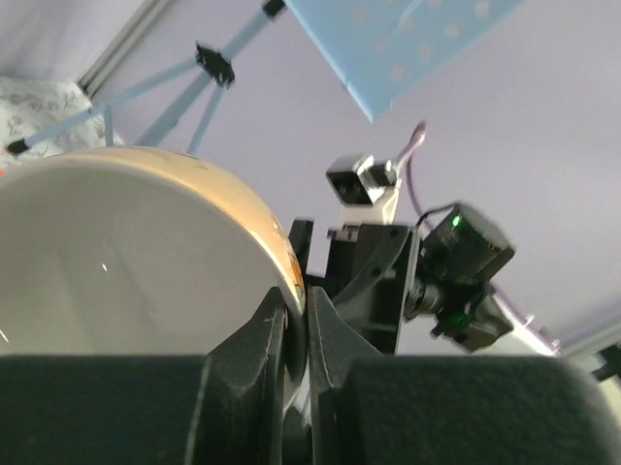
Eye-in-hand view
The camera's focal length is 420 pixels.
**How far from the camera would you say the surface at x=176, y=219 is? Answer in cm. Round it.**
Roughly 17 centimetres from the viewpoint.

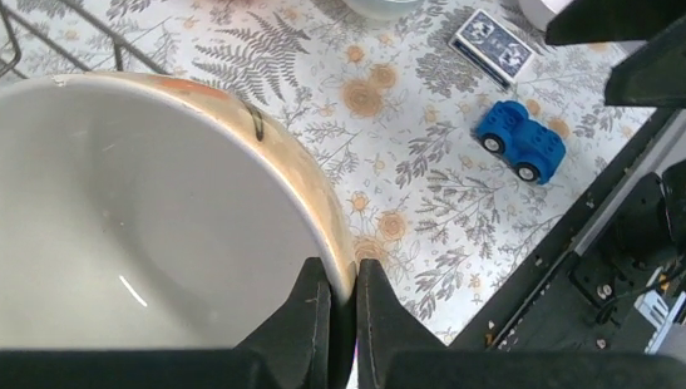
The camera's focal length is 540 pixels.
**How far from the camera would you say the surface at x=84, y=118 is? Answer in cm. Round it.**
Roughly 15 centimetres from the viewpoint.

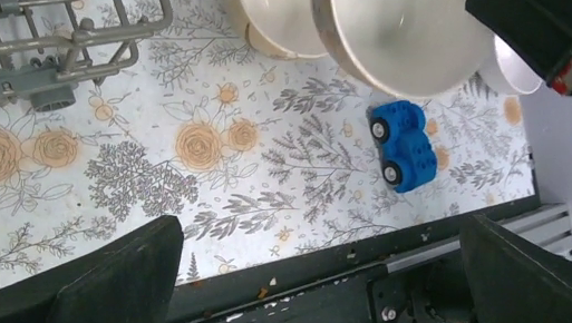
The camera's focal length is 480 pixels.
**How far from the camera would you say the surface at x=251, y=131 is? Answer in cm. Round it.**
Roughly 43 centimetres from the viewpoint.

